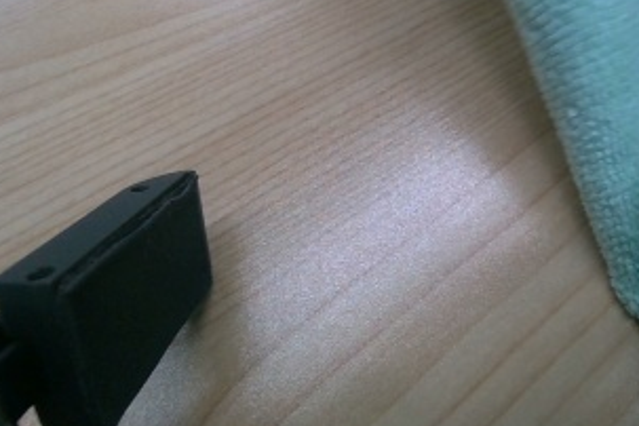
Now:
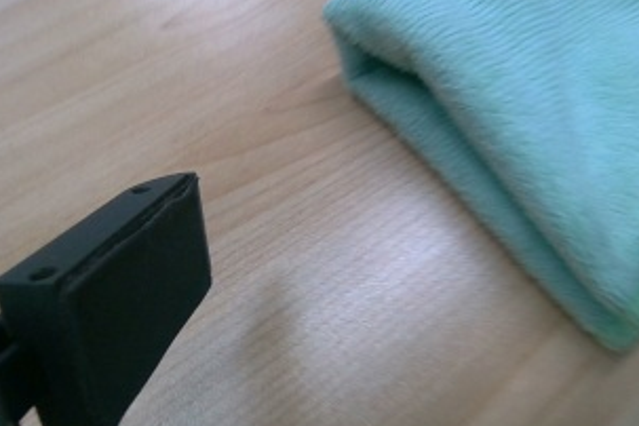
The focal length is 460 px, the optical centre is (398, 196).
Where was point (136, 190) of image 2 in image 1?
on the gripper
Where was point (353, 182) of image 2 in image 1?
[298, 20]
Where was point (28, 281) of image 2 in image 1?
on the gripper
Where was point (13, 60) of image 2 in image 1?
out of view
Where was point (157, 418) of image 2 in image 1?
hidden
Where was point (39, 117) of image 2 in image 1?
out of view
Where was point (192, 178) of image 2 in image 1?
on the gripper
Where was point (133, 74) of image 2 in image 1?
out of view
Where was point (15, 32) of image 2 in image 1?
out of view
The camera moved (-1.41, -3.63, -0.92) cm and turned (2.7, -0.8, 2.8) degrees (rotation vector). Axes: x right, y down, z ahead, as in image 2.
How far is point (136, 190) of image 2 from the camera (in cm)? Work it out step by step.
In image 1: it moves with the camera, so can't triangulate
Depth by eye: about 7.7 cm
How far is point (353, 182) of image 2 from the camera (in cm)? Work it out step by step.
In image 1: (298, 20)
Lens distortion: small
Corrected for the turn = (298, 20) rotated by (-2.7, 0.8, -2.8) degrees = (299, 50)
Parallax in y = 50 - 182 = -132 px
Pixels from centre = 50 - 196 = -146 px
Depth = (focal length * move down - pixels from centre * move ahead) / parallax = (460 * (-3.63) - (-146) * (-0.92)) / (-132) = (-1669.8 - 134.32) / (-132) = -1804.12 / (-132) = 13.7 cm
